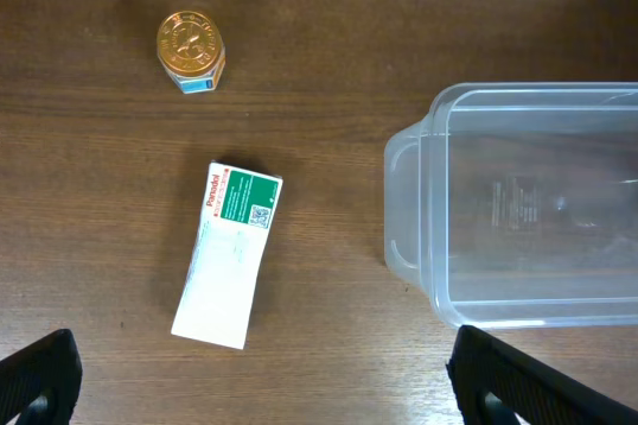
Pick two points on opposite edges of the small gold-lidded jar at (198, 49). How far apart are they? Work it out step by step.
Actual size ≈ 4.1 cm
Opposite edges: (158, 55), (223, 47)
Size in pixels = sqrt((223 - 158)^2 + (55 - 47)^2) = 65 px
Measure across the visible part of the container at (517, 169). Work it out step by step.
Actual size ≈ 13.3 cm
Opposite edges: (515, 84), (515, 327)
Size in pixels = 327 - 84 = 243 px
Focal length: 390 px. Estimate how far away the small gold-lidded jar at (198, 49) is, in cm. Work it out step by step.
Depth = focal length * actual size / size in pixels = 390 * 4.1 / 65 = 24.6 cm
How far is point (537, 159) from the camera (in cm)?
31.1
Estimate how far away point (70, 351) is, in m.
0.091
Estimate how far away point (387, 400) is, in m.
0.304
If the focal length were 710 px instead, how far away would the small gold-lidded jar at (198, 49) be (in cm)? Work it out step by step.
Depth = focal length * actual size / size in pixels = 710 * 4.1 / 65 = 44.8 cm
